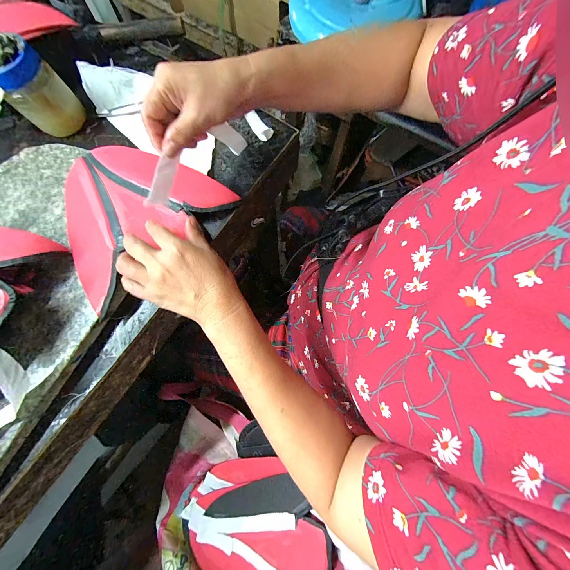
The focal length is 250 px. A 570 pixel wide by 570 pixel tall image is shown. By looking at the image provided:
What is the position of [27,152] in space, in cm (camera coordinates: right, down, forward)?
(-38.0, -19.5, 36.3)

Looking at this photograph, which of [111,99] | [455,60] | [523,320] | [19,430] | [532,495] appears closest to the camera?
[532,495]

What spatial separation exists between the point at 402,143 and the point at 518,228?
2.643 feet

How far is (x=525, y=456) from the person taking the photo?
11.5 cm

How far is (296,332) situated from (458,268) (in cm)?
25.5

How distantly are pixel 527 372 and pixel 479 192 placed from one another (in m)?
0.136

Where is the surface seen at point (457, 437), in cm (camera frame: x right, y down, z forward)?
(10.2, 9.1, 14.6)

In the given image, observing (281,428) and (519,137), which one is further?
(281,428)

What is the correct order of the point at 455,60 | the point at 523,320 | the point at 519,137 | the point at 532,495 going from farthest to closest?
the point at 455,60 → the point at 519,137 → the point at 523,320 → the point at 532,495

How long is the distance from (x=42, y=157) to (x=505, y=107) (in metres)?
0.555

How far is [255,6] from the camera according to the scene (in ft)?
2.232

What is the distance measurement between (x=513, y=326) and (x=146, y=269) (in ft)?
0.970

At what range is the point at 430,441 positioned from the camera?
0.160 metres

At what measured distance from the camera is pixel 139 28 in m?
0.418

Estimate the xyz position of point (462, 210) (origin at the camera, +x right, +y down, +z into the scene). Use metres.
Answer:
(0.141, -0.059, 0.196)

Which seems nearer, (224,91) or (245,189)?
(224,91)

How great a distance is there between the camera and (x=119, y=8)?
3.304ft

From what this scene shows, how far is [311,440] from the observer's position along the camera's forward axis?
225 mm

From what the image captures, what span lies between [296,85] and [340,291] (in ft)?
0.775

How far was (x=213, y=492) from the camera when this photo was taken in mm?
429

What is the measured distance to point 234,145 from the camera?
13.05 inches

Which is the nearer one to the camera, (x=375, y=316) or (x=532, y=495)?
(x=532, y=495)

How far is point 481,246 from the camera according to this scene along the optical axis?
0.166m
